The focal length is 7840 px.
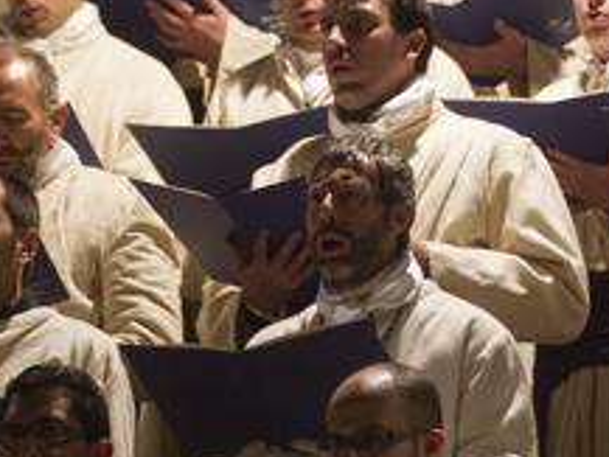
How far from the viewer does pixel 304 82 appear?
17.1 meters

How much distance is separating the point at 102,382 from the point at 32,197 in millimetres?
458

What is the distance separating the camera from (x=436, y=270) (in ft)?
48.8

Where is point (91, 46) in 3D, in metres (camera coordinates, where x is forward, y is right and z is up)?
(17.73, -0.48, 0.41)

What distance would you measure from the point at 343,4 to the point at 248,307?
0.63m

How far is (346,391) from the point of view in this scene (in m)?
13.1

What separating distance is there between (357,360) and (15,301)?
6.35ft

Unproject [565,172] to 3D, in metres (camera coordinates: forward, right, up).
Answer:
(15.57, 0.52, 0.11)

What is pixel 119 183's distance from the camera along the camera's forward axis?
1635 centimetres

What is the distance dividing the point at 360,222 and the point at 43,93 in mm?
2239

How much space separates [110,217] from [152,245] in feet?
0.47

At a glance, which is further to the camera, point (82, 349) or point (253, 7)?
point (253, 7)

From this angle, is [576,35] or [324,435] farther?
[576,35]

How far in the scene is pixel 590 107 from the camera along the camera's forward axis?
15.5 meters

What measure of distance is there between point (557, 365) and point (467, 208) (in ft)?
1.98

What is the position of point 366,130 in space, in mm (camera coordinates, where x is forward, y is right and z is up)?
(15392, 121, 193)

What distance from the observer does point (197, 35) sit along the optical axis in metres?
17.8

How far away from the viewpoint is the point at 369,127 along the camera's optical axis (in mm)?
15423

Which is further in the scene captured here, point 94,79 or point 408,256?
point 94,79

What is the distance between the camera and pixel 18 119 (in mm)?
16230

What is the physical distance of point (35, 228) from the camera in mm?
15141
